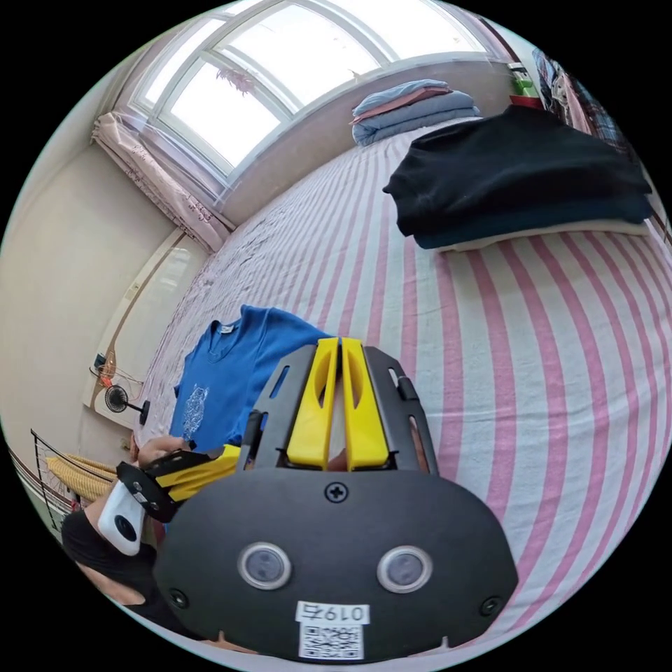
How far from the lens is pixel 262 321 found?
439mm

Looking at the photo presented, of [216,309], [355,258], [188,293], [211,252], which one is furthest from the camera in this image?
[211,252]

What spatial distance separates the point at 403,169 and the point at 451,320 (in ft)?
0.860

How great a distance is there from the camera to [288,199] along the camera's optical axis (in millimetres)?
1137

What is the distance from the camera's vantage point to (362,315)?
0.278 m

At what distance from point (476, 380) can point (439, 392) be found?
37mm

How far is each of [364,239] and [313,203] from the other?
55.9 centimetres

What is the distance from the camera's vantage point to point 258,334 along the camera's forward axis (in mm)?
431

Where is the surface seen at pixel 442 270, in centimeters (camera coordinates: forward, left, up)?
(23.2, -13.8, 9.3)

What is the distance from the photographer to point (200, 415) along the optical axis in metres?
0.436

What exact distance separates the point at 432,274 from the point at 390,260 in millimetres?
84

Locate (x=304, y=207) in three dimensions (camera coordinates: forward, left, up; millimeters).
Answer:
(774, 156, 610)

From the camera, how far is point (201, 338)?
2.400 ft

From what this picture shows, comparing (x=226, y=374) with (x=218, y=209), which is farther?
(x=218, y=209)

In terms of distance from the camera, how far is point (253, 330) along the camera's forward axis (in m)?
0.455

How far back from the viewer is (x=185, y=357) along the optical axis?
33.37 inches

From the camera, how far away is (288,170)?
1.525m

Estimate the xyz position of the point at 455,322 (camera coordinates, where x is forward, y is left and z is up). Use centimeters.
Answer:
(19.2, -12.7, 2.0)

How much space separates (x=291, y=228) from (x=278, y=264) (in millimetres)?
250

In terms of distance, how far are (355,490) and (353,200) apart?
67.1 centimetres

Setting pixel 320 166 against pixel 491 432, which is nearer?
pixel 491 432

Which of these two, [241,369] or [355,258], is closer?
[355,258]

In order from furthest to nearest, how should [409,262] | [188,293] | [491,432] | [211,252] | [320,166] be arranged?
1. [211,252]
2. [188,293]
3. [320,166]
4. [409,262]
5. [491,432]
